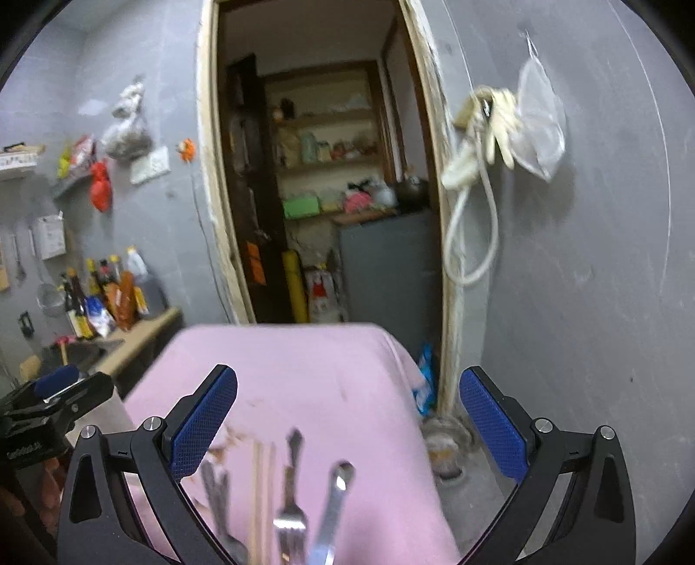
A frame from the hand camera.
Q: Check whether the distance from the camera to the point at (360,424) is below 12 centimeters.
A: No
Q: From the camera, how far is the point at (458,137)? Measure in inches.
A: Maybe 25.6 inches.
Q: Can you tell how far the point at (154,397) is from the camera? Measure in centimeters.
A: Its depth is about 35.9 centimeters.
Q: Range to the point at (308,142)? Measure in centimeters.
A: Maybe 177.8 centimeters.
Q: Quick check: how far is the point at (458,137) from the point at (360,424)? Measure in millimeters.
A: Straight line: 784 millimeters.
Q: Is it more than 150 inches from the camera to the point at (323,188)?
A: No
